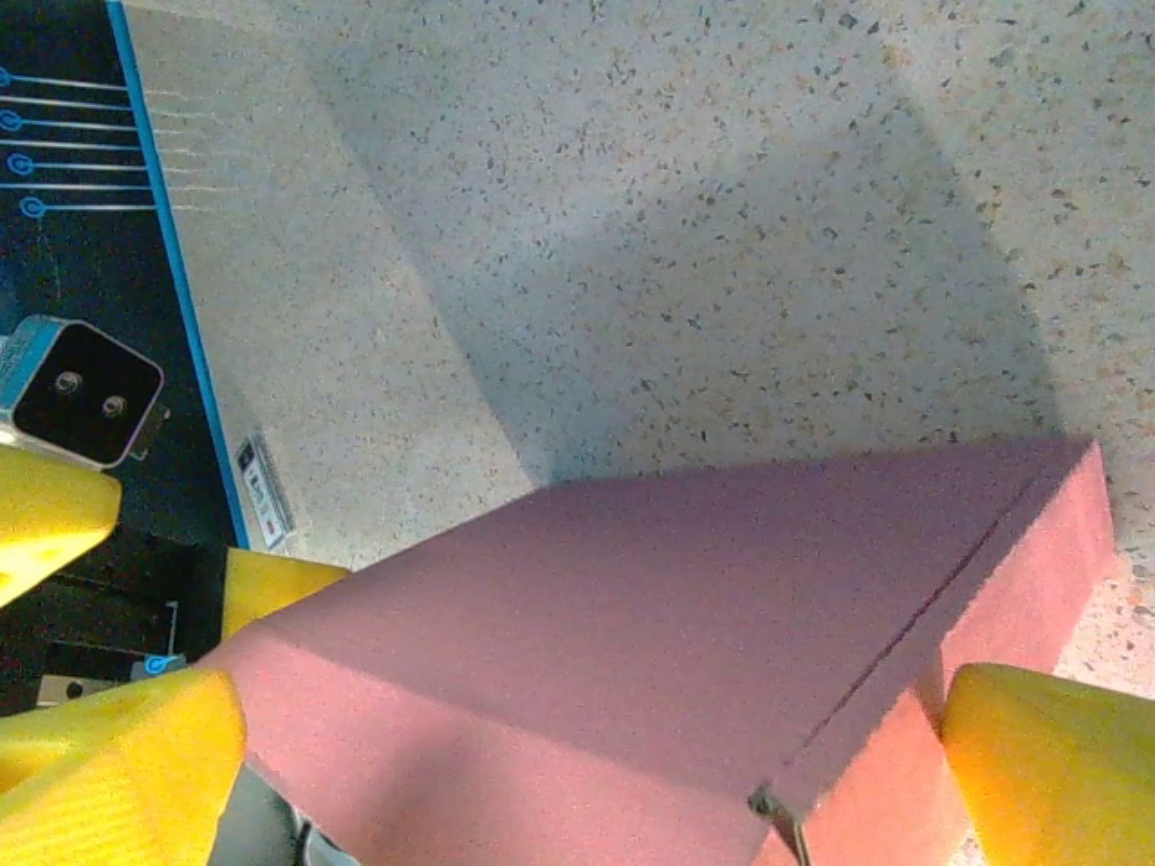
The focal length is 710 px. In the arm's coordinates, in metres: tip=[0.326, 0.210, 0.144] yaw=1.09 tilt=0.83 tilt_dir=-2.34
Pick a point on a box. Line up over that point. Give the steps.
Box: pixel (668, 614)
Where the gripper would land: (667, 657)
Error right in the picture ≈ -0.014 m
Error up in the picture ≈ -0.004 m
Picture right, in the arm's axes = (cos(yaw), sin(yaw)) = (cos(1.09), sin(1.09)) = (0.462, 0.887)
Picture up, in the arm's axes = (-sin(yaw), cos(yaw)) = (-0.887, 0.462)
Move = error right × picture right + error up × picture up = -0.014 × (0.462, 0.887) + (-0.004) × (-0.887, 0.462) = (-0.003, -0.014) m
New position = tip + move = (0.326, 0.210) + (-0.003, -0.014) = (0.323, 0.196) m
Length of the move = √((-0.003)² + (-0.014)²) = 0.014 m
Already lined up (within 0.02 m)? 0.014 < 0.02, so yes
